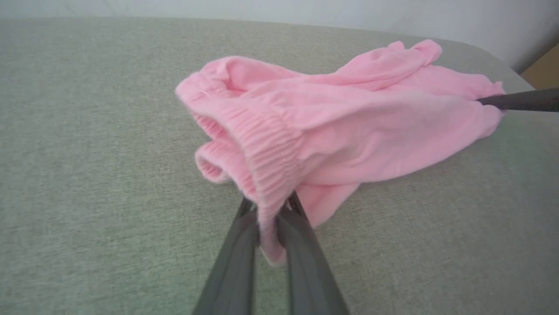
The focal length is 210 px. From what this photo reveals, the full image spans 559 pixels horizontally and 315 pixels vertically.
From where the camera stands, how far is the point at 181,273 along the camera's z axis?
0.11 metres

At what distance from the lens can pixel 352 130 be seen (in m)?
0.14

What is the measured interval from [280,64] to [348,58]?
9.8 cm

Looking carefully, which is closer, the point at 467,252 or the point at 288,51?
the point at 467,252

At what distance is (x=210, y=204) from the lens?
0.13 meters

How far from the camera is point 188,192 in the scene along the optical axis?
13.4 cm

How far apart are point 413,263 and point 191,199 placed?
0.499ft

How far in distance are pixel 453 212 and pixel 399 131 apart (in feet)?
0.26

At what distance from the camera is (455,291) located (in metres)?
0.14

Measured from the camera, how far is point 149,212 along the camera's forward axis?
124 millimetres

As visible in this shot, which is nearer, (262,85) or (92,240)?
(92,240)

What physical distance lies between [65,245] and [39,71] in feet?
0.54

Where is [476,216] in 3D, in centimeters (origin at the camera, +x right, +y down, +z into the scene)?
(16.4, 5.3, 17.0)

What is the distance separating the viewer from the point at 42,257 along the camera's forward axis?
104 millimetres

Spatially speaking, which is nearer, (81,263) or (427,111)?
(81,263)

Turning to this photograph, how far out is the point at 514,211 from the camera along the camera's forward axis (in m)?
0.18

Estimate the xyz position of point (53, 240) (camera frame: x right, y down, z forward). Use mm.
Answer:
(-119, 47, 109)
